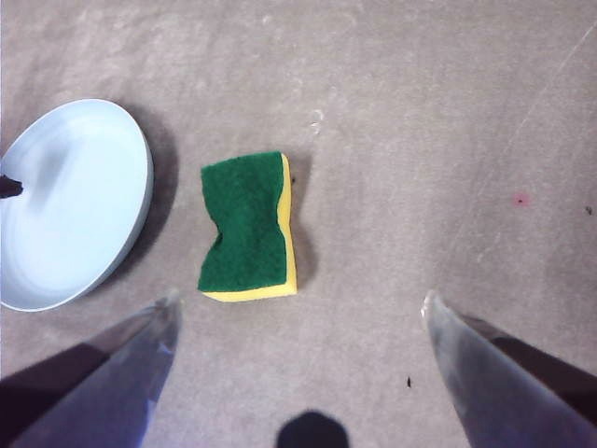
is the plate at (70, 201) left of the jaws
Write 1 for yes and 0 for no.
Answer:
1
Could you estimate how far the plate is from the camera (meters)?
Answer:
roughly 0.399 m
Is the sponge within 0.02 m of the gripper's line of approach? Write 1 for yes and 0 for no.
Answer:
0
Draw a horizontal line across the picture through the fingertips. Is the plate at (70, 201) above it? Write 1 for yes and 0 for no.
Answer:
1
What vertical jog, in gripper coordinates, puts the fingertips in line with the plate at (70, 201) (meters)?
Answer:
down: 0.053 m
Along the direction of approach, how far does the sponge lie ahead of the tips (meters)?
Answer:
roughly 0.152 m
